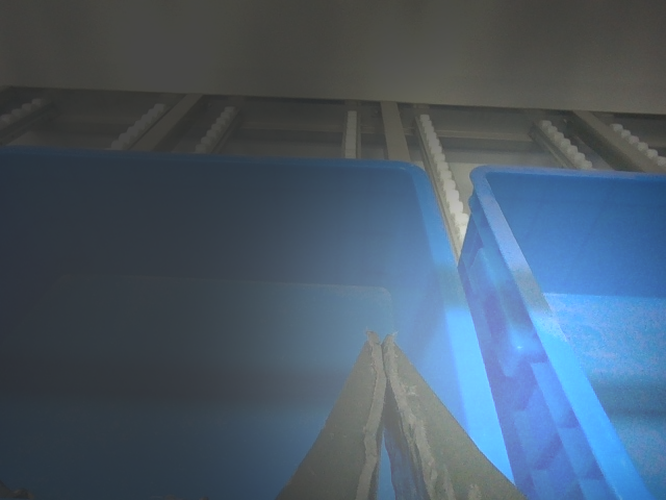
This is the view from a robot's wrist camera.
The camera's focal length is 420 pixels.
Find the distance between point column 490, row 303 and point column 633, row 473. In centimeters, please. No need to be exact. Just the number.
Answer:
15
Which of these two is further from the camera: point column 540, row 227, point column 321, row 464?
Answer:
point column 540, row 227
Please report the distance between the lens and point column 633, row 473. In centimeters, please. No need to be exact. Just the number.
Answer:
19
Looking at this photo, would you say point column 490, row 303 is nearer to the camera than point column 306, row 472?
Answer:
no
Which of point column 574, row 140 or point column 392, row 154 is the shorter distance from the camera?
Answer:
point column 392, row 154
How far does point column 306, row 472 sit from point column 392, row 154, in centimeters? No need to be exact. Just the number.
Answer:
75
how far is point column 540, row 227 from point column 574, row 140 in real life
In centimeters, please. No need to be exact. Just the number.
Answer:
67
